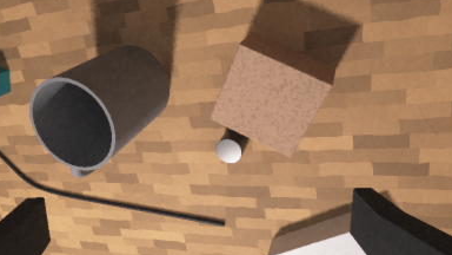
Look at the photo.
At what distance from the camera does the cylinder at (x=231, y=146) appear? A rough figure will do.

Depth: 367mm.

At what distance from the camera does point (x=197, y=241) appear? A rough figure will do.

Depth: 458mm.

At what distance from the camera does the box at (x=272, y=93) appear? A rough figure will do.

Depth: 315mm.

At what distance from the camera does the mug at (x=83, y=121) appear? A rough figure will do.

Depth: 368mm.

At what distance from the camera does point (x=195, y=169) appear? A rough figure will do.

Depth: 417mm.

